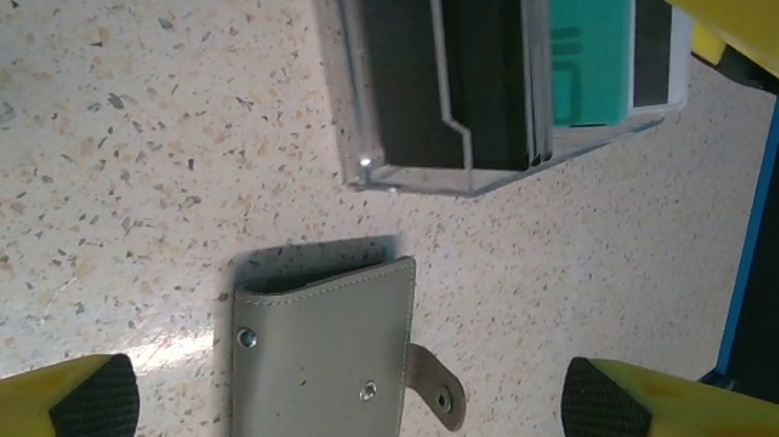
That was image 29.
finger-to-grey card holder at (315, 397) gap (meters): 0.120
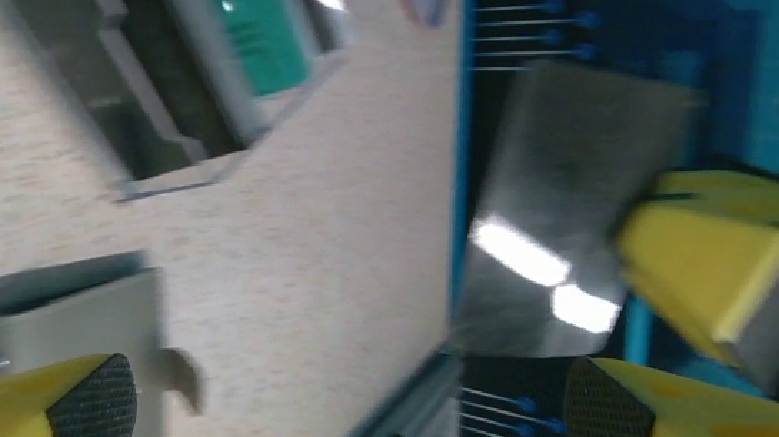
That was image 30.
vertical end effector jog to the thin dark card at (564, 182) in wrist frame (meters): 0.006 up
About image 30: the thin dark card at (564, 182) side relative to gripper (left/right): right
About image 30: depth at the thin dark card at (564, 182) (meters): 0.146
